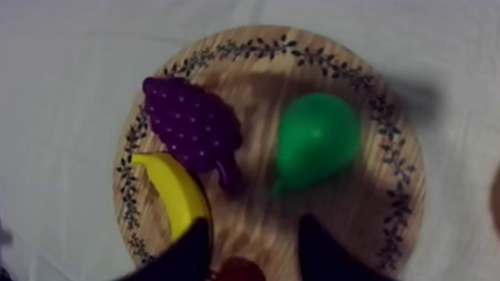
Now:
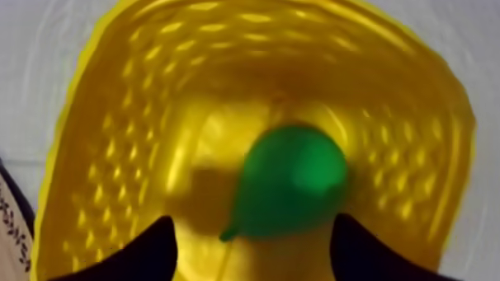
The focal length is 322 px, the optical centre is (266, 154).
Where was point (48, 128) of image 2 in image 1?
[453, 77]
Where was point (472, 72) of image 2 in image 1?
out of view
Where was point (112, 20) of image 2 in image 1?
out of view
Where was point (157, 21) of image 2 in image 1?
out of view
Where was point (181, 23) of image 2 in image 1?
out of view
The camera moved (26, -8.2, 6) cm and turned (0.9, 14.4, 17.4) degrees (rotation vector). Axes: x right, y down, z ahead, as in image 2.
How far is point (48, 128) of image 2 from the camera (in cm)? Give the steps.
In image 1: (453, 77)
Lens distortion: too large to triangulate
Depth by eye ≈ 22.5 cm
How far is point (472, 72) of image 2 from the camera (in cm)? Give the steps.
In image 1: out of view, so can't triangulate
Depth by eye ≈ 22.8 cm
